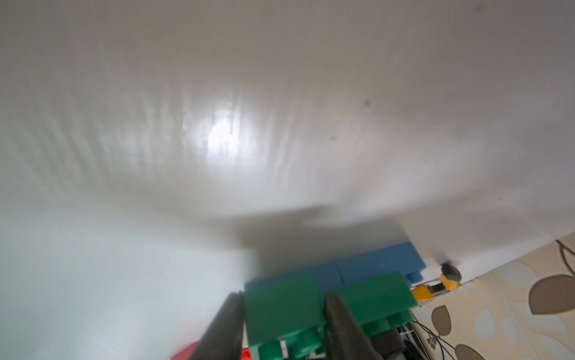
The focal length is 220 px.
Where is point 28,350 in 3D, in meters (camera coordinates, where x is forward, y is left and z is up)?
(0.120, 0.146, -0.090)

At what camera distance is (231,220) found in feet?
0.271

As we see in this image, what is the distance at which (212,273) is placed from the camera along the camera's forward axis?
112mm

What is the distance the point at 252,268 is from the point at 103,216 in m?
0.078

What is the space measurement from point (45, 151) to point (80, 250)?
42mm

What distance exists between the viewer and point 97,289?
9.2 cm

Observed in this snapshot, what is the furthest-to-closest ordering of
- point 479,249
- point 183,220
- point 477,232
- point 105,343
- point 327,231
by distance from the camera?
1. point 479,249
2. point 477,232
3. point 105,343
4. point 327,231
5. point 183,220

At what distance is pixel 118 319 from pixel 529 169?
24.5 cm

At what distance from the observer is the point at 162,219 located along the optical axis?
0.071 m

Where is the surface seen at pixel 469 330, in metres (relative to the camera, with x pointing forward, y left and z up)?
(0.586, -0.485, -0.375)

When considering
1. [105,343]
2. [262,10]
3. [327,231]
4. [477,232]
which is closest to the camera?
[262,10]

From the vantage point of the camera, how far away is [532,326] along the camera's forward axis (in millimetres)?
479

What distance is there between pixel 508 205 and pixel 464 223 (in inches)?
1.27

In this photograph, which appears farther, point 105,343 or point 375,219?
point 105,343

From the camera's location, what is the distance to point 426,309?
69.3 cm

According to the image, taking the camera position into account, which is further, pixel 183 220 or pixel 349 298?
pixel 349 298

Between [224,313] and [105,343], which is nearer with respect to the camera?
[224,313]

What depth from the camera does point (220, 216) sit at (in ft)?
0.257

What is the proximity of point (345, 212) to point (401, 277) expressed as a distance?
5.7 cm

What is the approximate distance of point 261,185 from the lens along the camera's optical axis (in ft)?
0.236

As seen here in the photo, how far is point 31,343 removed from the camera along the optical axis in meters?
0.115

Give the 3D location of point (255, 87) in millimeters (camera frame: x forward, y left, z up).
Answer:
(48, 7, 19)

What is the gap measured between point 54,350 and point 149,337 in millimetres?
54
